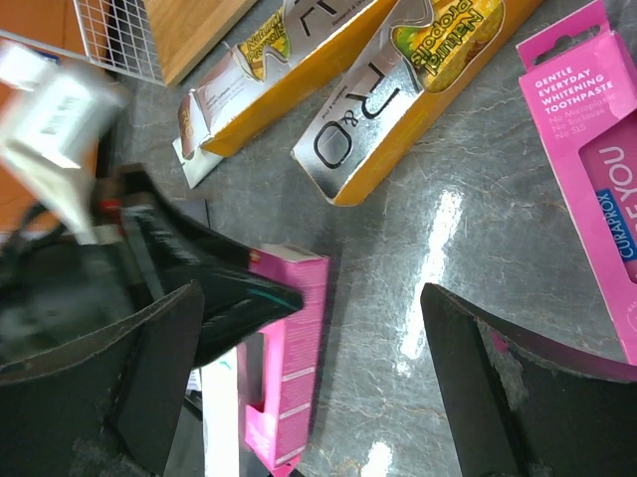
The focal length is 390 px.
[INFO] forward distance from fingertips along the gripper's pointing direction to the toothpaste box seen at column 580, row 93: 7 centimeters
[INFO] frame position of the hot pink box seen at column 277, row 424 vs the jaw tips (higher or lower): lower
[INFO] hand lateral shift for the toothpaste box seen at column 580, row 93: right 12 centimeters
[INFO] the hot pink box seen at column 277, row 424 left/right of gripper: left
